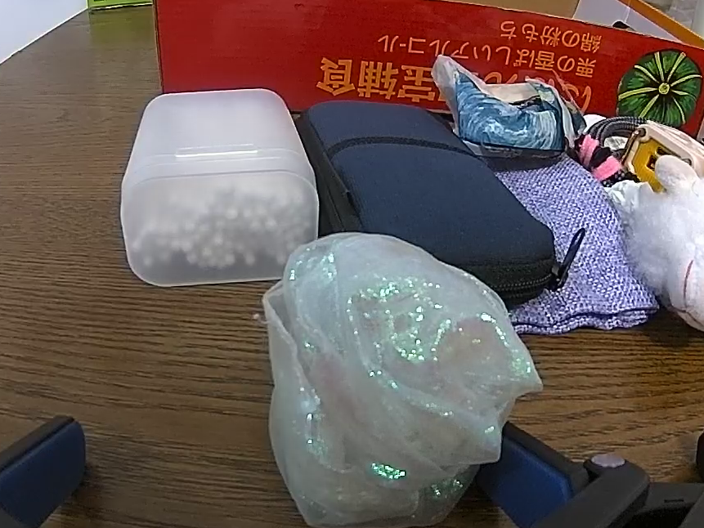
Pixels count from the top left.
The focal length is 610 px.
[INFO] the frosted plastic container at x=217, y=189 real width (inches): 2.4
